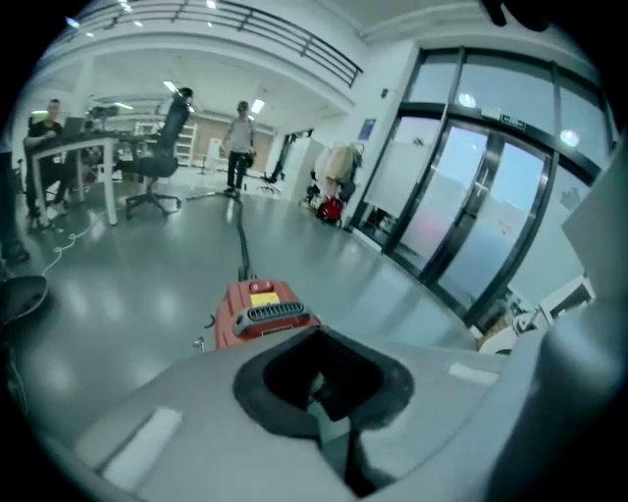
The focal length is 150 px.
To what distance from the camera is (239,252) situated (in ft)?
3.586

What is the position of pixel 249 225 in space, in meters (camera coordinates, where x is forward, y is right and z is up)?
(1.568, -0.746, 0.314)

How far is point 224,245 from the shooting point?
108.5 cm

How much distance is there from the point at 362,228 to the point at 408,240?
0.911m

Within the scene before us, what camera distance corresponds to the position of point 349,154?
2.063 meters

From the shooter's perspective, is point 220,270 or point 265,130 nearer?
point 220,270

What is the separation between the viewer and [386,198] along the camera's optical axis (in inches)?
90.22

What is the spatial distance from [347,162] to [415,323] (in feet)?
7.534

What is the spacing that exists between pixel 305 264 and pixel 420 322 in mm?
1117

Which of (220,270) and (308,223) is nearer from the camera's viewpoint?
(220,270)

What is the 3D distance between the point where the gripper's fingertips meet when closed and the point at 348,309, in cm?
93.0

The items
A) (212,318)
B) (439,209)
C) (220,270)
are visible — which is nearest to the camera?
(212,318)

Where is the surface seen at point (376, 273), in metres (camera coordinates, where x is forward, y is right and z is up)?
(1.573, 0.672, -0.227)

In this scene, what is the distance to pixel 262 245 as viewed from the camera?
1.288 metres

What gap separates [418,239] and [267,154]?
7386mm

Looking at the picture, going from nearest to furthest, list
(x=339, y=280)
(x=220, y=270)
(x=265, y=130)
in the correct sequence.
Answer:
1. (x=220, y=270)
2. (x=339, y=280)
3. (x=265, y=130)

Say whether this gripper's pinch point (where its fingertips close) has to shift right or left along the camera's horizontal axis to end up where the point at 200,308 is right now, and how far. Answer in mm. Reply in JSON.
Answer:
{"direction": "left", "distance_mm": 575}

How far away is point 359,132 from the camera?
87.96 inches

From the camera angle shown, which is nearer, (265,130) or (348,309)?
(348,309)

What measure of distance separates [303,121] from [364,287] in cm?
516.1

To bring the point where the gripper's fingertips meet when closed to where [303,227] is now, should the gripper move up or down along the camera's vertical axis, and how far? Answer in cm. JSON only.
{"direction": "up", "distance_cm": 40.3}

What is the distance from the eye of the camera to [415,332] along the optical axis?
90.9 cm

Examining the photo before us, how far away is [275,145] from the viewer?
5704mm

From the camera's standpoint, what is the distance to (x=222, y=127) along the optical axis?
424.1cm

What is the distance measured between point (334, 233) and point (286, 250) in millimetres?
1112

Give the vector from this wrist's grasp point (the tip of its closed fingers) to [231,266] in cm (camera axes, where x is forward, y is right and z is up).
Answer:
(82.0, -58.9, -3.9)

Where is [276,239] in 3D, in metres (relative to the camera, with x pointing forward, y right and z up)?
(1.476, -0.406, 0.134)
